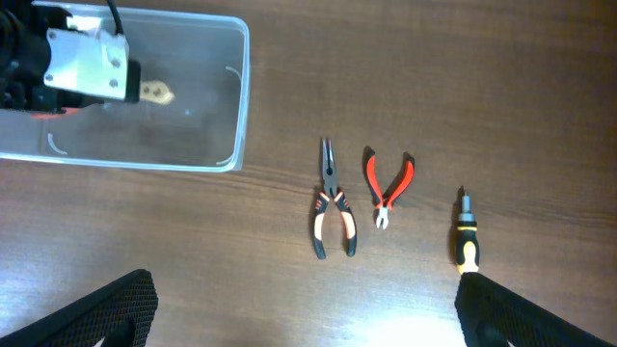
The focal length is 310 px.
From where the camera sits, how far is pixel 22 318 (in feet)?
1.38

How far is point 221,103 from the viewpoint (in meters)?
0.46

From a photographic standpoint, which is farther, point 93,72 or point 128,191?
point 128,191

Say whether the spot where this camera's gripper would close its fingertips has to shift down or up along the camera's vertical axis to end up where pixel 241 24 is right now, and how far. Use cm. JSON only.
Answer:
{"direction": "up", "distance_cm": 20.9}

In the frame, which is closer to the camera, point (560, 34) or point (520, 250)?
point (520, 250)

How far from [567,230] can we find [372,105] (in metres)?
0.34

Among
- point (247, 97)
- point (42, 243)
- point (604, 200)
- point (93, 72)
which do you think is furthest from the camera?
point (604, 200)

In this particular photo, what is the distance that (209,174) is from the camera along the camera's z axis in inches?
17.71

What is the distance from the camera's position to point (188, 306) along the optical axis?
430 millimetres

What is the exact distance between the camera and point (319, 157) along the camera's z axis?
1.503 ft

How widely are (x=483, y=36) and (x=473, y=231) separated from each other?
30.6cm

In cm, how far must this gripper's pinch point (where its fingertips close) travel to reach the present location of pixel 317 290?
36.8

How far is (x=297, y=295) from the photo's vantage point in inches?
17.19

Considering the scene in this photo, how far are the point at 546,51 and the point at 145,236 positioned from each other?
0.67m

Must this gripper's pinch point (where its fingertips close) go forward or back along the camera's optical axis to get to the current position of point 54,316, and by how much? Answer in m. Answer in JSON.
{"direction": "back", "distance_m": 0.030}

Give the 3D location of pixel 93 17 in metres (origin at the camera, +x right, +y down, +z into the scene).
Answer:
(-0.260, -0.189, 0.379)

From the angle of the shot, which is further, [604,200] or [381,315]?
[604,200]

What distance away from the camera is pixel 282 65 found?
0.47 meters

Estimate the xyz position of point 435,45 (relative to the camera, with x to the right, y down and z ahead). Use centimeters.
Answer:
(20.2, -19.7, 48.4)

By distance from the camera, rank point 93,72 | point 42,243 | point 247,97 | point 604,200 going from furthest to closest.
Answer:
point 604,200 > point 42,243 > point 247,97 > point 93,72

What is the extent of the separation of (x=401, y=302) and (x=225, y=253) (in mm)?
258

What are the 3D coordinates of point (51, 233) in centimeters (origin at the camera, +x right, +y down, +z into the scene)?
(-35.6, 8.6, 43.3)

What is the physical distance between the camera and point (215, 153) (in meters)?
0.45

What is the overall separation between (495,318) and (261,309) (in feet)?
1.32

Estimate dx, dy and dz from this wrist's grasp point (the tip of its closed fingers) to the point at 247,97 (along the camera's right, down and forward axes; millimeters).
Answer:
(-72, -128, 295)

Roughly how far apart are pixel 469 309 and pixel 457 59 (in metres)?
0.49

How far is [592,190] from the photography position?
46.7cm
